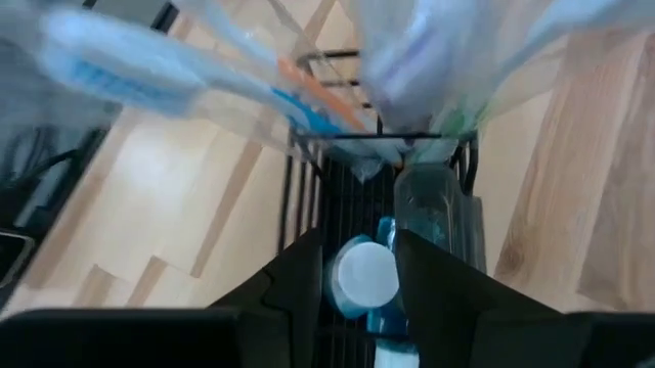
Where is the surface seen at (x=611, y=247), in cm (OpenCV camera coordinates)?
(16.4, 3.6, 19.1)

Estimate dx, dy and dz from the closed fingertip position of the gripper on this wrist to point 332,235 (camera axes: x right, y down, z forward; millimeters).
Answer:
(-8, 15, 109)

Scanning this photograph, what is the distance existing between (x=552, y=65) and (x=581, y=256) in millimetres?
129

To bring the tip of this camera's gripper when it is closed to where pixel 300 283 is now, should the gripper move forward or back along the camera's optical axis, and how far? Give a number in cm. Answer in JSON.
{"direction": "back", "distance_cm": 4.0}

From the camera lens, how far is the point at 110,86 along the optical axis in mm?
68

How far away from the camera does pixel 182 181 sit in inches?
10.16

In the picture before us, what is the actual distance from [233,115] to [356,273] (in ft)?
0.635

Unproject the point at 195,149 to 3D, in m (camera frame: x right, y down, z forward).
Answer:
(-0.105, -0.028, 0.264)

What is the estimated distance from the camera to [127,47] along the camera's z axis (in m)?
0.065

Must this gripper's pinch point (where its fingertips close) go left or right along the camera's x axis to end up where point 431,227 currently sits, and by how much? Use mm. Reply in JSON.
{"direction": "right", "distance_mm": 29}

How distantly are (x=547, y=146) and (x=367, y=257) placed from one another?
168mm

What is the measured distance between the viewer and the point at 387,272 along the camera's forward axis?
115 millimetres

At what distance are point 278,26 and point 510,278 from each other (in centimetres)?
25.9

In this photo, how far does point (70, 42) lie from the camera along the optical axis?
6.1 cm

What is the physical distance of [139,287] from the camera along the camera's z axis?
24.0 centimetres

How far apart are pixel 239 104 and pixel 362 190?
4.91 inches

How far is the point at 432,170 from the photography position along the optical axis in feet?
0.431

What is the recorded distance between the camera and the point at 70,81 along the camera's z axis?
6.5cm

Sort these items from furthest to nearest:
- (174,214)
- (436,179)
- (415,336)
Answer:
(174,214) → (436,179) → (415,336)

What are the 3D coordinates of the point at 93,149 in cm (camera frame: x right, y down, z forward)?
(-20.2, -3.1, 28.4)

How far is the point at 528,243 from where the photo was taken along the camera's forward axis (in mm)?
199

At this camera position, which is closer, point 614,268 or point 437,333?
point 437,333

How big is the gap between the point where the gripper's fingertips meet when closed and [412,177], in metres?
0.040

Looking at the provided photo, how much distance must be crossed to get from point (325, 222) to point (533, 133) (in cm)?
14.9

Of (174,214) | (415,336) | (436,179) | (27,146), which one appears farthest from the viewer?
(27,146)

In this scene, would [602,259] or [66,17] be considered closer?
[66,17]

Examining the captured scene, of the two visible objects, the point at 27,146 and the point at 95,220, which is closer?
the point at 95,220
